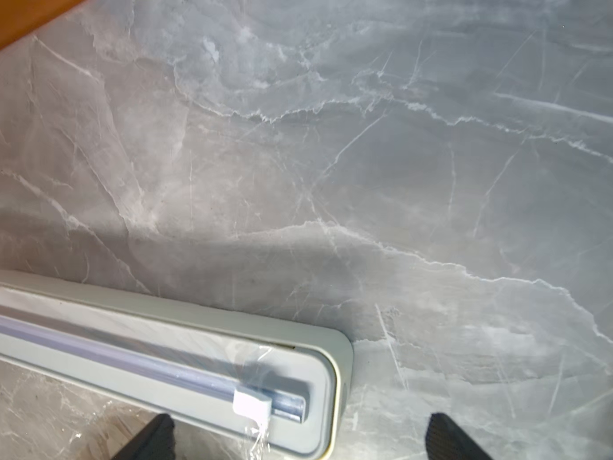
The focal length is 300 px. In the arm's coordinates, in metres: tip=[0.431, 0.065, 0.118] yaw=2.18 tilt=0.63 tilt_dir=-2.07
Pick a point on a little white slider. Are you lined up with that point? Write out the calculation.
Little white slider: pixel (250, 405)
Spot straight below the gripper: (333, 385)
Error right in the image ≈ -0.042 m
Error up in the image ≈ -0.012 m
Image right, in the arm's axes = (cos(yaw), sin(yaw)) = (cos(2.18), sin(2.18)) = (-0.572, 0.820)
Image up, in the arm's axes = (-sin(yaw), cos(yaw)) = (-0.820, -0.572)
Move = error right × image right + error up × image up = -0.042 × (-0.572, 0.820) + (-0.012) × (-0.820, -0.572) = (0.034, -0.028) m
Goal = tip + move = (0.431, 0.065) + (0.034, -0.028) = (0.465, 0.037) m
Distance to move = √(0.034² + (-0.028)²) = 0.044 m
Lined up (within 0.02 m)? 0.044 ≥ 0.02, so no
